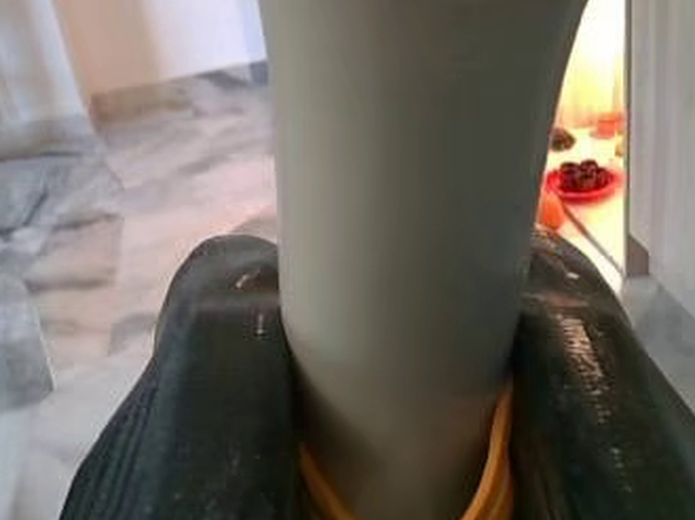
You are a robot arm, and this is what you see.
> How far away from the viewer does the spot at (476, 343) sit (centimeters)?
It's 6.8 centimeters away.
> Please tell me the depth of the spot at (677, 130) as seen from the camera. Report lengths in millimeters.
Somewhere near 1219 millimeters.
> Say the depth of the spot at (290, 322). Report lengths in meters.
The camera is 0.070 meters from the spot at (290, 322).
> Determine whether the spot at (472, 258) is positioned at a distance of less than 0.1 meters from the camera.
Yes.
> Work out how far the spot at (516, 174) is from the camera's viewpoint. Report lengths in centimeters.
Depth: 6.2 centimeters.
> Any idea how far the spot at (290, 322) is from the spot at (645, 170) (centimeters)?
Just about 136.2 centimeters.
